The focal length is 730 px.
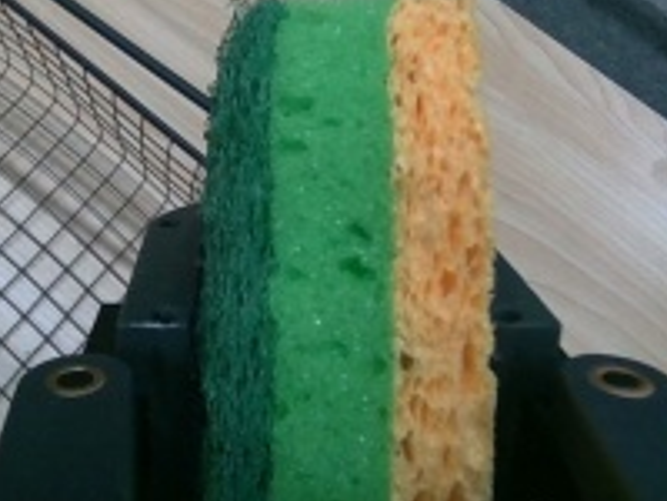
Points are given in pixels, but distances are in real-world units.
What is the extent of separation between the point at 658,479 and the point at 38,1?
1.093 ft

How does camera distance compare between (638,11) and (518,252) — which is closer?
(518,252)

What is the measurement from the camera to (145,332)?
2.95 inches

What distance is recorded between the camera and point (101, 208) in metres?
0.30

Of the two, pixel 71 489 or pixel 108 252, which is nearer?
pixel 71 489

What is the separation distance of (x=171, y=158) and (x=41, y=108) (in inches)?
2.41

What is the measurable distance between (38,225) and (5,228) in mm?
13

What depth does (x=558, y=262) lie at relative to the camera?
1.169 feet

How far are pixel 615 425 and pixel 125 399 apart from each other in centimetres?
4.5

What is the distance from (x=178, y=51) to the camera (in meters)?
0.33

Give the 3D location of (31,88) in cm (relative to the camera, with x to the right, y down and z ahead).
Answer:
(-13.3, -7.1, 30.4)

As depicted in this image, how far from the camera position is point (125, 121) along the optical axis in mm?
314

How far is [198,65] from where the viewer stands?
1.094ft

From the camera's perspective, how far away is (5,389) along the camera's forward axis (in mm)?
262

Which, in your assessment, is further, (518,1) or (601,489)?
(518,1)

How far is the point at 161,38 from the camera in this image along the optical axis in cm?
33.3

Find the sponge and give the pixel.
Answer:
(348,302)

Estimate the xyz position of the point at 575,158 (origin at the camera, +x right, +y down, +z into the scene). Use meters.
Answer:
(0.121, -0.047, 0.382)
